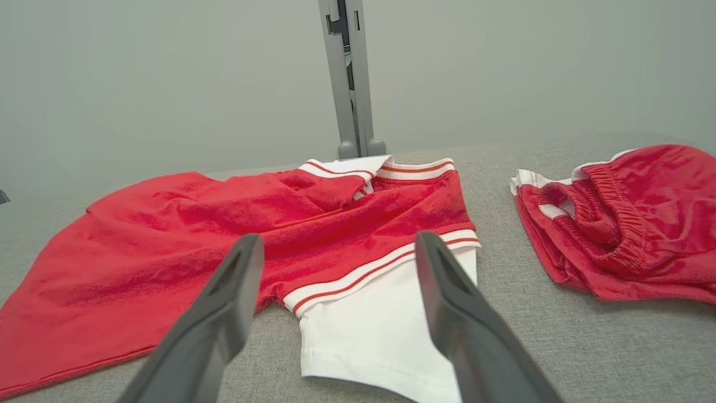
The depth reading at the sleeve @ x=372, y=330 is 246 mm.
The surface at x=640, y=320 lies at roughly 255 mm from the camera.
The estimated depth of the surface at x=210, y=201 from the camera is 370 mm.
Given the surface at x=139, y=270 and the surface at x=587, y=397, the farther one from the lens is the surface at x=139, y=270.
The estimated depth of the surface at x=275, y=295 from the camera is 281 mm.
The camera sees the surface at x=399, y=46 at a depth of 778 mm.
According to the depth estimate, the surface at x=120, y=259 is 333 mm from the camera.
